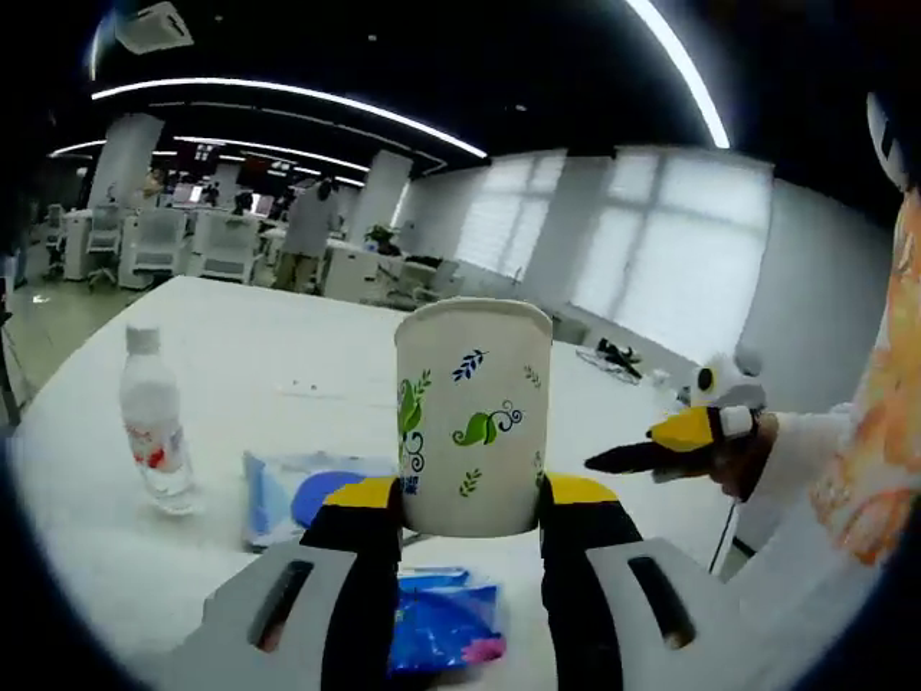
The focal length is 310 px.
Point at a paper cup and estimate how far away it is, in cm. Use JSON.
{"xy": [472, 418], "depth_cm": 8.8}
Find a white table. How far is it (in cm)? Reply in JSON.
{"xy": [245, 324], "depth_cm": 54.6}
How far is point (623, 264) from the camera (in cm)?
245.2
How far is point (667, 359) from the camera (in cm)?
203.3
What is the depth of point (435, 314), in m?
0.096
